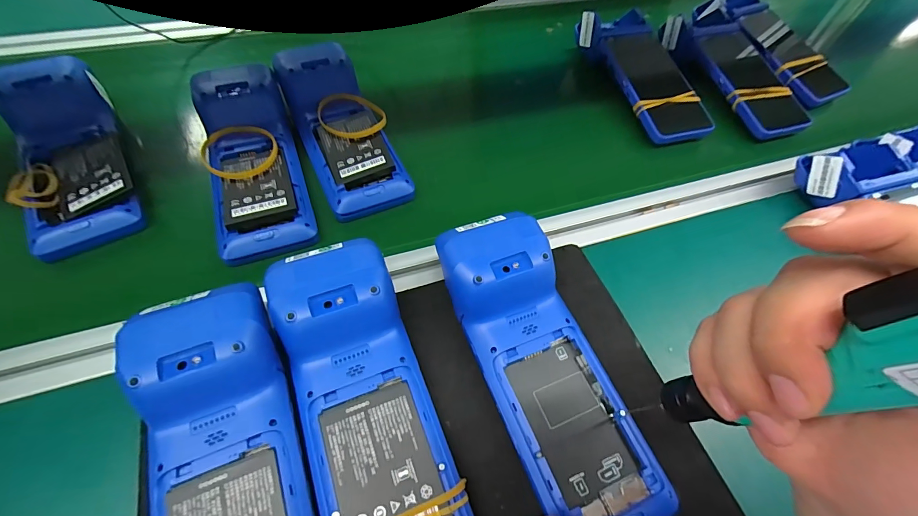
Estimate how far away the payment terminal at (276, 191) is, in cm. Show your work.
Endpoints: (233, 66), (271, 256)
Actual size ~ 18.3 cm
Size in pixels = sqrt((271 - 233)**2 + (256 - 66)**2) = 194 px
Focal length ~ 390 px
Distance from the camera = focal length * actual size / size in pixels = 390 * 18.3 / 194 = 36.8 cm
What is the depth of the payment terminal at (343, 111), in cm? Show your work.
Endpoints: (310, 45), (377, 212)
Actual size ~ 18.7 cm
Size in pixels = sqrt((377 - 310)**2 + (212 - 45)**2) = 180 px
Distance from the camera = focal length * actual size / size in pixels = 390 * 18.7 / 180 = 40.5 cm
